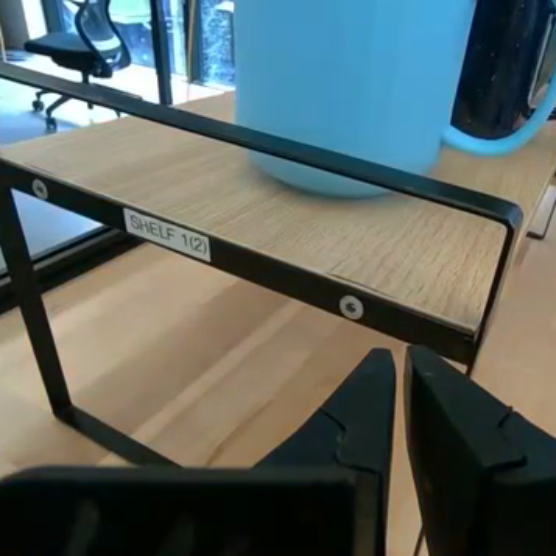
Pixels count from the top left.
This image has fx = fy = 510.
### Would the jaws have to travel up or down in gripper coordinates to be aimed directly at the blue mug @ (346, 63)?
up

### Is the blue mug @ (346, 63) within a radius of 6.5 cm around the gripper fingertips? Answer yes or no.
no

